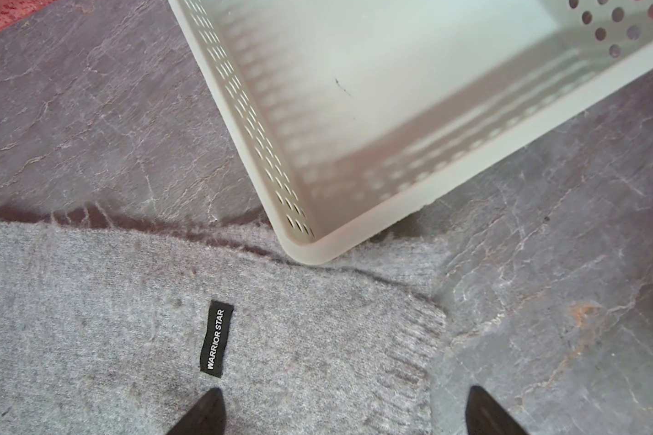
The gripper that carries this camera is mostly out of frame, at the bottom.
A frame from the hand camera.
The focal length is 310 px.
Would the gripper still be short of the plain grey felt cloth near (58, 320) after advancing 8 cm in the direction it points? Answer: yep
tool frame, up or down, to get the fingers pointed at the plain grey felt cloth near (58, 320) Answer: down
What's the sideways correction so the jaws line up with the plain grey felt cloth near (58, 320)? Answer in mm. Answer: left 243 mm
